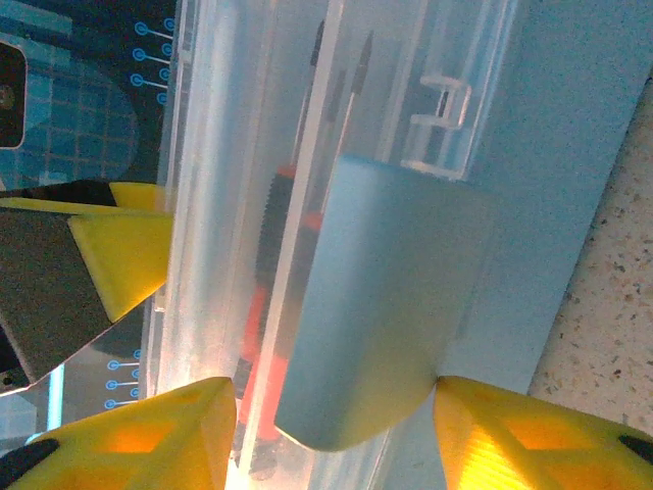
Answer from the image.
Operator: Give the pixel coordinates of a blue clasp. (Use None if it's out of view.)
Robot: 378,327
